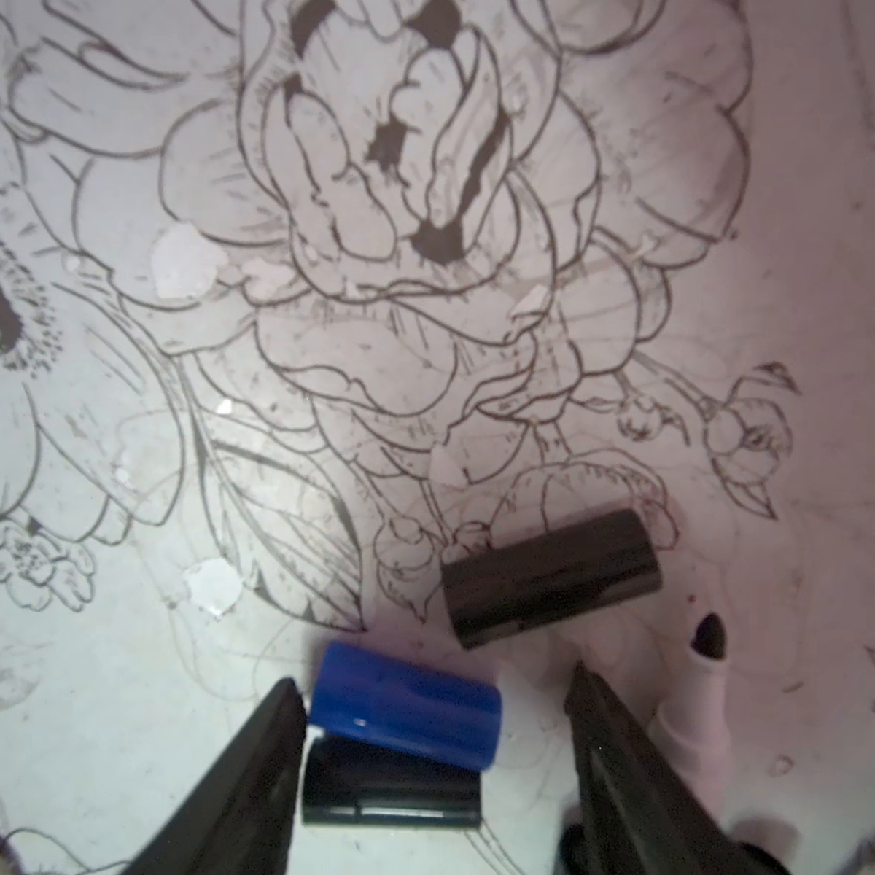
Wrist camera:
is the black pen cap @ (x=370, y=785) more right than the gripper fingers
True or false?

False

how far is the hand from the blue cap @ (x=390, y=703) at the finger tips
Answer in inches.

0.5

